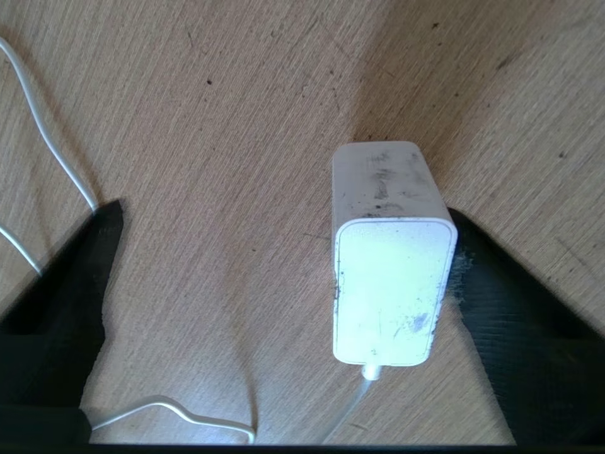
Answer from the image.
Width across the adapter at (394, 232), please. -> Best guess: 29mm.
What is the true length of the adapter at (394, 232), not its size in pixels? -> 70mm end to end.
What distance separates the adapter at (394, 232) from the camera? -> It's 100mm away.
